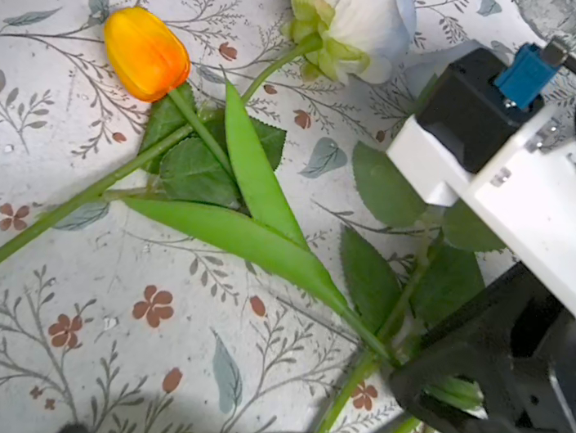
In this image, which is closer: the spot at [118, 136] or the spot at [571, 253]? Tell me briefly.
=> The spot at [571, 253] is in front.
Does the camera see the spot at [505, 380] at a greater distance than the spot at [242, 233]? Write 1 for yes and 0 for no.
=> 0
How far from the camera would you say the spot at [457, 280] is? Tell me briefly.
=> Around 30.4cm.
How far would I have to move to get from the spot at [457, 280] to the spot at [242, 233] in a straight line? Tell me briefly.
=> I'd say 12.4cm.
